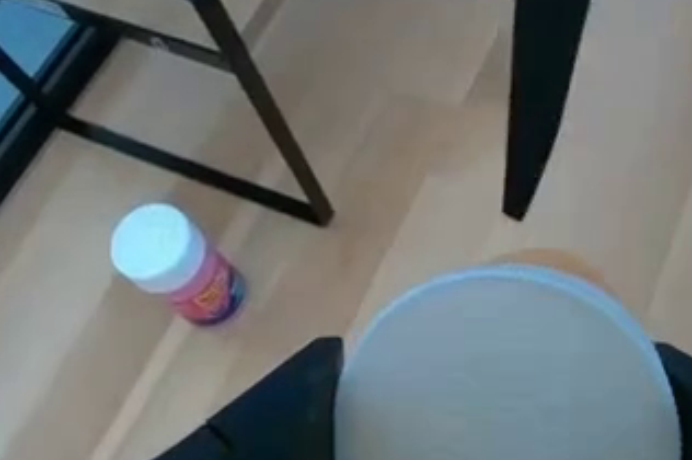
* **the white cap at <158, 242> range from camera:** 32 centimetres.
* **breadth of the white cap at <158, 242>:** 4 centimetres.
